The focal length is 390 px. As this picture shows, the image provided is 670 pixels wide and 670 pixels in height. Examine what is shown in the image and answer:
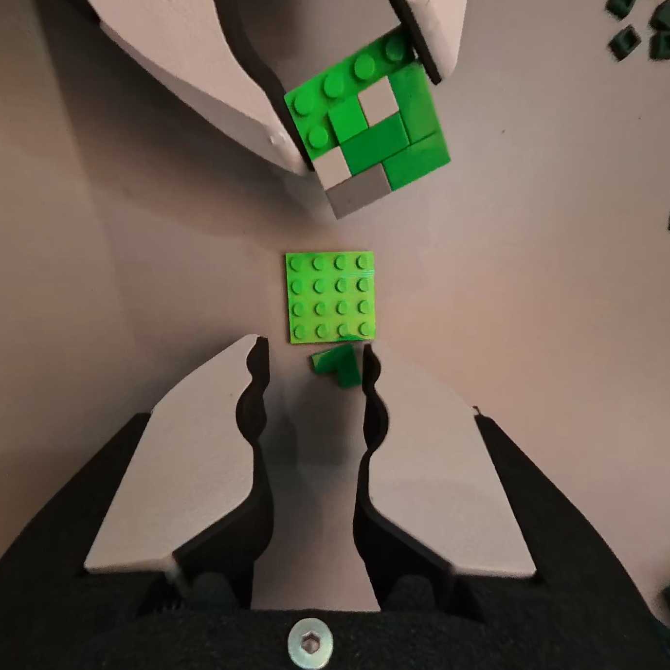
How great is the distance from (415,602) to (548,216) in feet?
0.507

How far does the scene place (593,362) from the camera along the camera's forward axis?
17.0cm

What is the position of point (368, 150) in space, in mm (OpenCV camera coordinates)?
(8, -45, 105)

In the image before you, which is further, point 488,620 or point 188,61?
point 188,61

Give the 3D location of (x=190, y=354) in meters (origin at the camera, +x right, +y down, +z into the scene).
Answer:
(-0.054, 0.008, 0.141)

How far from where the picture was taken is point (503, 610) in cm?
5.4

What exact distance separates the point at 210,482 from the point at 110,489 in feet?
0.061

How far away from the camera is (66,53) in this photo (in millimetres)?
130

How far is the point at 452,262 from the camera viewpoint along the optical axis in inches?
6.19

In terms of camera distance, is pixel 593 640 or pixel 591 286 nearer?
pixel 593 640

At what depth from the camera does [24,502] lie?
0.131 m

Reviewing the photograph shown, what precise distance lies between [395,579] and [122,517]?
51mm

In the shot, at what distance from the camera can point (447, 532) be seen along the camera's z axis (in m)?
0.065

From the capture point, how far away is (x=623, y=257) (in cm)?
17.0

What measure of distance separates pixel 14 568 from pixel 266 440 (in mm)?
95

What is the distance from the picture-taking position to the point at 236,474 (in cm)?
7.4
